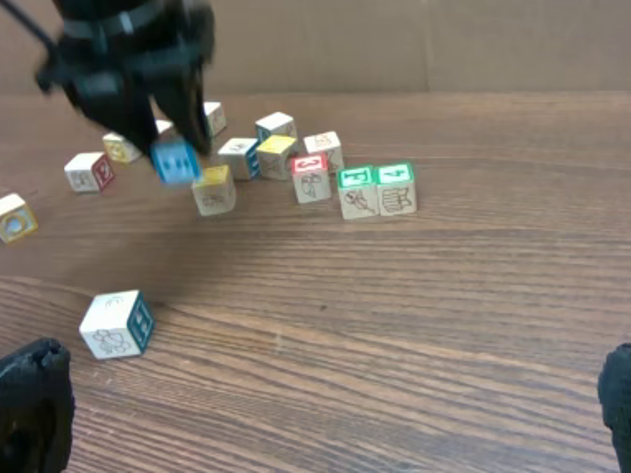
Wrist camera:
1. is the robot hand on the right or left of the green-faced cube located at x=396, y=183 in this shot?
left
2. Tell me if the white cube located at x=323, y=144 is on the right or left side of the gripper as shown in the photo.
left
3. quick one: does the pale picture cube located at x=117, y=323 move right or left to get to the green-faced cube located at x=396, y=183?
right
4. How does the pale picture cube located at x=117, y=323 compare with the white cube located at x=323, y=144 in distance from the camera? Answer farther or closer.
closer
